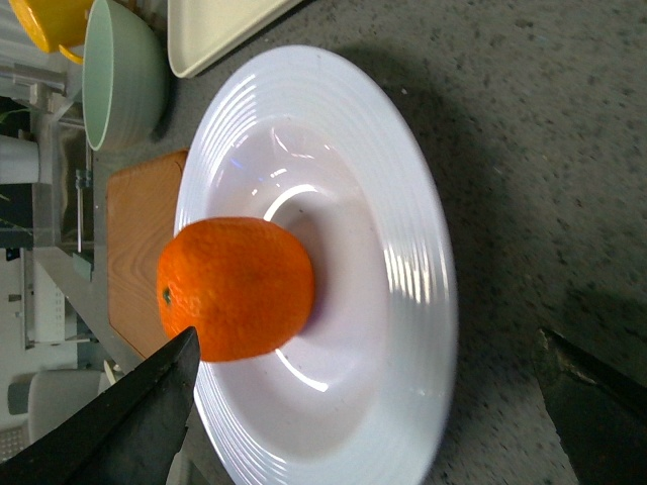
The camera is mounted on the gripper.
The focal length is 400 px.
Query: What's the orange's width?
Result: 7.3 centimeters
Query: Please estimate how far the plate at (404, 223) lies from the orange at (238, 288).
Result: 7.7 centimeters
Query: Is the plate or is the orange the farther one from the camera?
Result: The orange
